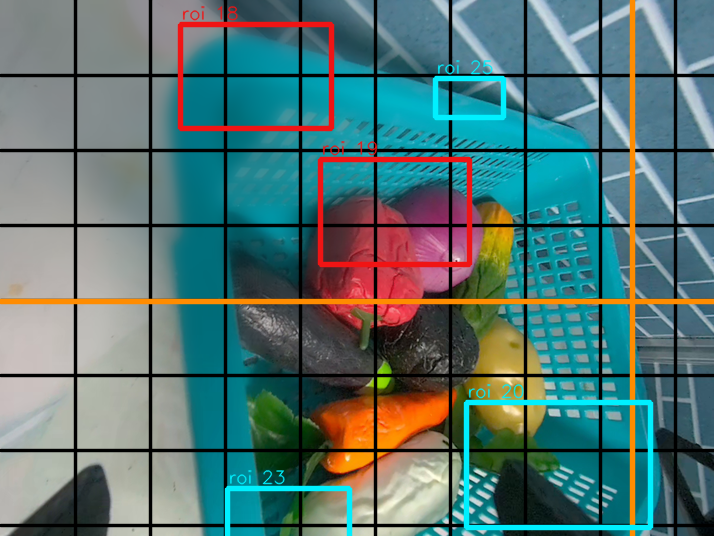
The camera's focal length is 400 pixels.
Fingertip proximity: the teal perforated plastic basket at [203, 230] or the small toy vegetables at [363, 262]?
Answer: teal perforated plastic basket
